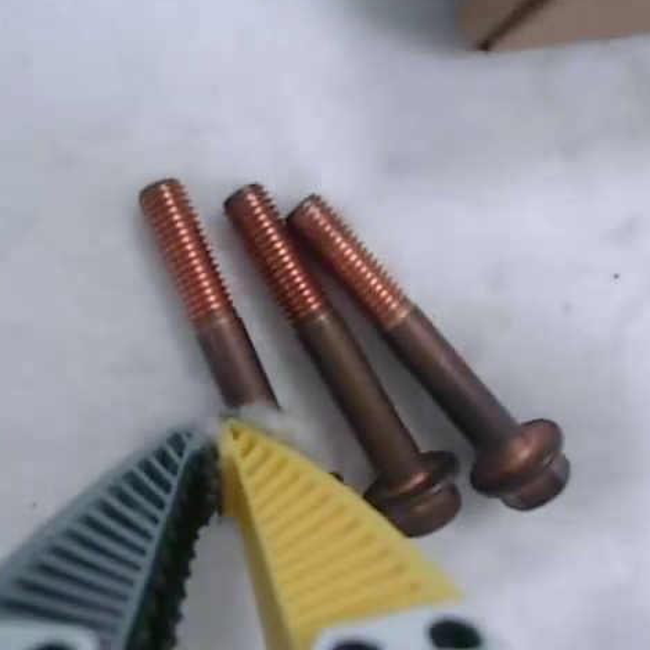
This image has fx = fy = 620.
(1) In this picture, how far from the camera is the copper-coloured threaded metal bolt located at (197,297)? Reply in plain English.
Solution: The camera is separated from the copper-coloured threaded metal bolt located at (197,297) by 12.1 centimeters.
